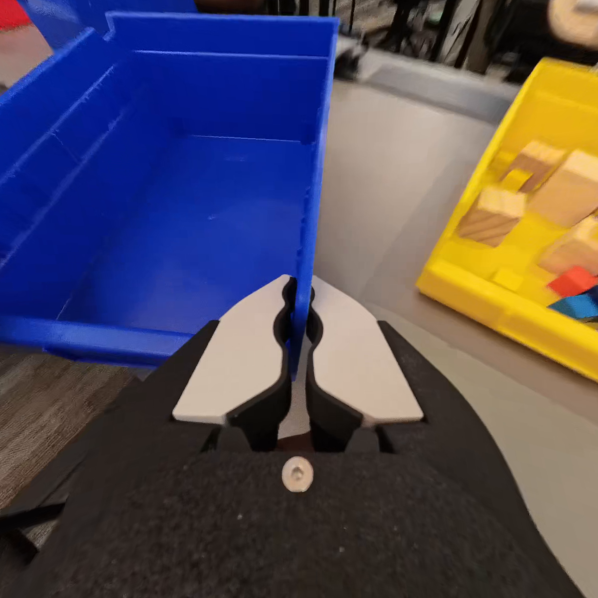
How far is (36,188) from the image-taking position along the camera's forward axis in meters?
0.182

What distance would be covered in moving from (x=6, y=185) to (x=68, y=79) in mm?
102

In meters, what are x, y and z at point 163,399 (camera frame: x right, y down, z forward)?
(-0.035, 0.026, 0.067)

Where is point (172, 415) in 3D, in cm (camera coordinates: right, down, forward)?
(-3.1, 2.9, 6.4)

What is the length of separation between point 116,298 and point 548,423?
34.6 centimetres

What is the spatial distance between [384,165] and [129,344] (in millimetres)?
363

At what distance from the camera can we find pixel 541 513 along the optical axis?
0.160 metres

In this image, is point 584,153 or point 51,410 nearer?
point 584,153

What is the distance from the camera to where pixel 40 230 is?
0.605 ft

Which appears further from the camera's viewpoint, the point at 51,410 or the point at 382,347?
the point at 51,410

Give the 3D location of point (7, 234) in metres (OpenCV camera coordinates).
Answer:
(-0.189, -0.042, 0.168)

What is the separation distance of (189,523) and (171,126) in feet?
1.216

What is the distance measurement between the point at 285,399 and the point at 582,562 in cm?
22.5

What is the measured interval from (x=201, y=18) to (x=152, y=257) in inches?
8.33

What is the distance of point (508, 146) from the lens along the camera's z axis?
330mm

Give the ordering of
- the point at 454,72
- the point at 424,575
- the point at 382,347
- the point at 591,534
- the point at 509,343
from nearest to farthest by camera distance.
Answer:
the point at 424,575
the point at 382,347
the point at 591,534
the point at 509,343
the point at 454,72

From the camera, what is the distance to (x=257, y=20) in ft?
0.723

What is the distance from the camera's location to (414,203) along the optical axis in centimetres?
31.1

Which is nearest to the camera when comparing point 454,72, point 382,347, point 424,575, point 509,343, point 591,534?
point 424,575

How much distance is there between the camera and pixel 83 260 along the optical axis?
0.712 ft

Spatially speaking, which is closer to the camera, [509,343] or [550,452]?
[550,452]

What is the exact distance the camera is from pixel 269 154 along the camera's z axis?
0.941 ft

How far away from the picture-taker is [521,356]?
0.212 metres
